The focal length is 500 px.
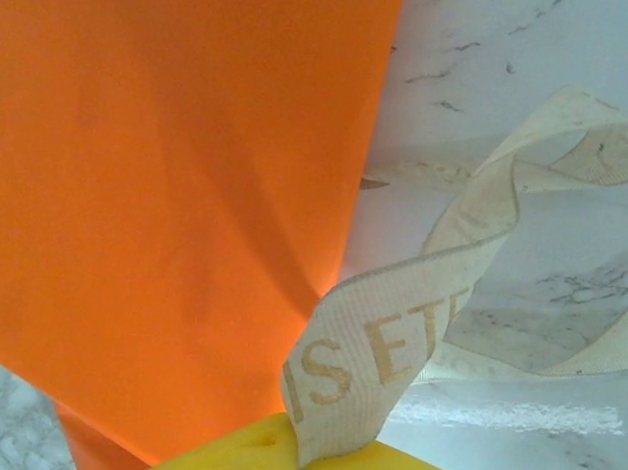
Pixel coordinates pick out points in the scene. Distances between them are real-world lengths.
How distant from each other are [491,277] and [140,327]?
15.5 centimetres

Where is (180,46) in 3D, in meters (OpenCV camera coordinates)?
(-0.051, -0.073, 0.194)

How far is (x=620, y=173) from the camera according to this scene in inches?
6.81

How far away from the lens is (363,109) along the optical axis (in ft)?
0.594

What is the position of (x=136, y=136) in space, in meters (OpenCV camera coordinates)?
(-0.076, -0.042, 0.212)

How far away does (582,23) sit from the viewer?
0.171 m

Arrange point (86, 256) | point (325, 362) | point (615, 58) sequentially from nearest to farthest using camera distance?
1. point (325, 362)
2. point (615, 58)
3. point (86, 256)

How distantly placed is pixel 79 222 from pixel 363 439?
19.7cm

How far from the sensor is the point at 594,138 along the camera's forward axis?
17.3 centimetres

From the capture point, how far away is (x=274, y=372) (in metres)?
0.212

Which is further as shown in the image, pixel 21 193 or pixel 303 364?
pixel 21 193

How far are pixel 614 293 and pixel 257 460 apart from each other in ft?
0.519

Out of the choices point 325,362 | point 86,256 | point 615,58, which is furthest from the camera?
point 86,256

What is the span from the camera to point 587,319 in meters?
0.185

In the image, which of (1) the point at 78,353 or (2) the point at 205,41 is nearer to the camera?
(2) the point at 205,41

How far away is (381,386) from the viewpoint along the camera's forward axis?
75 mm

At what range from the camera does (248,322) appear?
0.211 metres

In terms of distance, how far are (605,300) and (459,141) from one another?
0.255ft

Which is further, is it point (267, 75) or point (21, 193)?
point (21, 193)

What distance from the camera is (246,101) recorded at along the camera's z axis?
18.9cm

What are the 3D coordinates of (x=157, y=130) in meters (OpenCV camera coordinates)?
(-0.065, -0.043, 0.207)

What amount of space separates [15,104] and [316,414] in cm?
22.5
